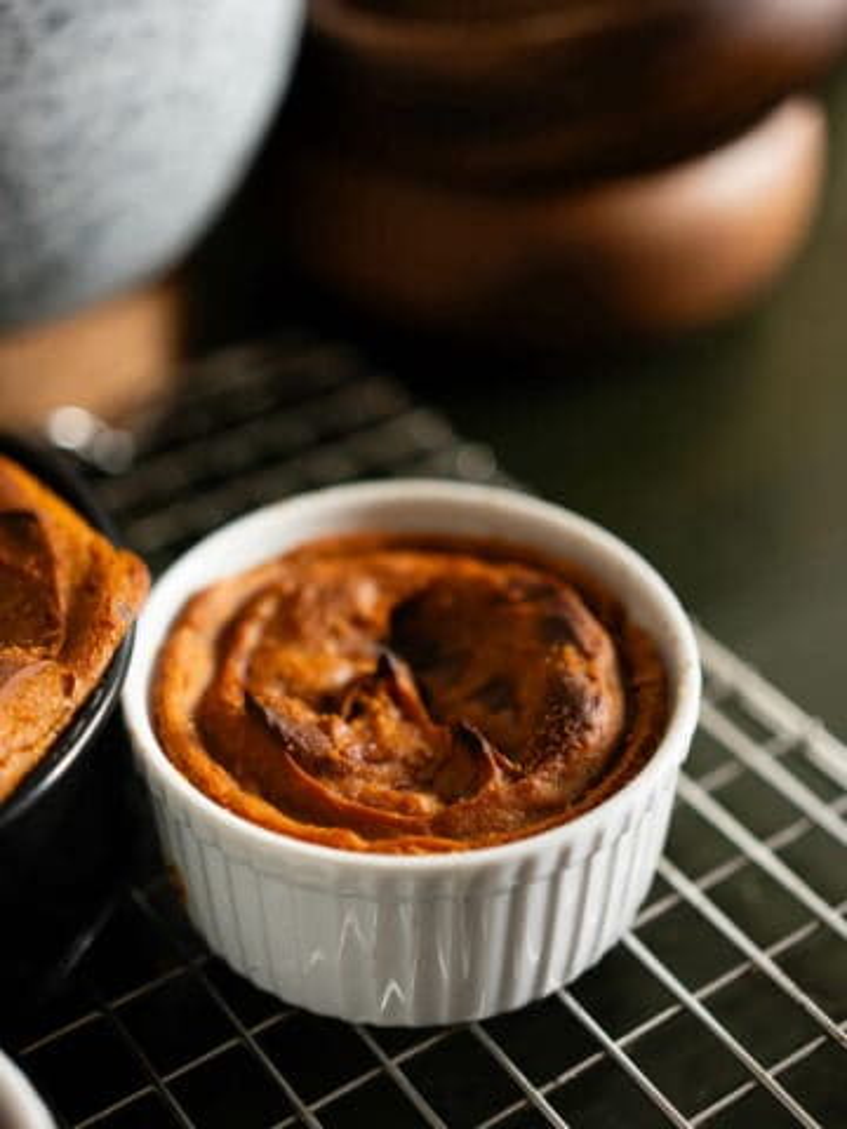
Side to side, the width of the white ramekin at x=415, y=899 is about 0.09 metres.
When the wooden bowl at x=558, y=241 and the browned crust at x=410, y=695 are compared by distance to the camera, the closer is the browned crust.
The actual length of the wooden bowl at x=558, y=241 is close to 0.12 metres.
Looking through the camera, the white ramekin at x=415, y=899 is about 0.38 metres away.
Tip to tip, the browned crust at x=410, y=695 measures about 0.08 metres.
